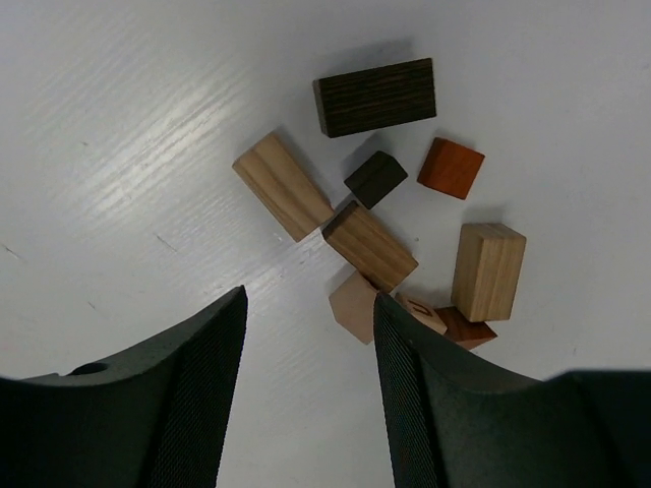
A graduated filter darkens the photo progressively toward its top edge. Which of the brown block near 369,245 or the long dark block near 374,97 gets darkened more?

the long dark block

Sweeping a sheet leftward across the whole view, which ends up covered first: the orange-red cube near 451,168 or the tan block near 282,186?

the orange-red cube

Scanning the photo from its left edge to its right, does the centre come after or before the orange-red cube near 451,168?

before

